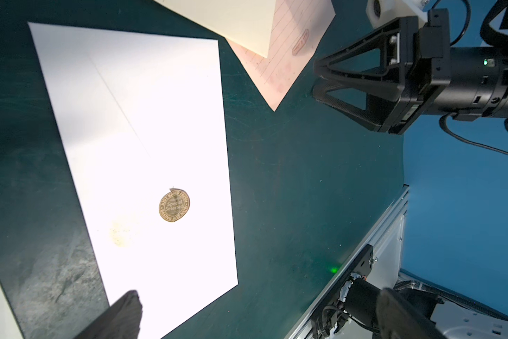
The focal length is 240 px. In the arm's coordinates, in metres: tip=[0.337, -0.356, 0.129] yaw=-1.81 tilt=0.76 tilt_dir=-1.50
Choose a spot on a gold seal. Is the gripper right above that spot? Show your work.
Gold seal: pixel (175, 203)
Going straight down, the gripper lands at: (158, 201)
Gap right in the image: about 0.013 m
Gap up in the image: about -0.006 m
Image right, in the arm's axes = (cos(yaw), sin(yaw)) = (cos(-1.81), sin(-1.81)) = (-0.237, -0.972)
Image up, in the arm's axes = (-sin(yaw), cos(yaw)) = (0.972, -0.237)
Move = gap right * image right + gap up * image up = 0.013 * (-0.237, -0.972) + (-0.006) * (0.972, -0.237) = (-0.009, -0.011) m
New position = tip + move = (0.337, -0.356) + (-0.009, -0.011) = (0.328, -0.367) m
Length of the move = sqrt((-0.009)^2 + (-0.011)^2) = 0.014 m
Lined up (within 0.02 m)? 0.014 < 0.02, so yes
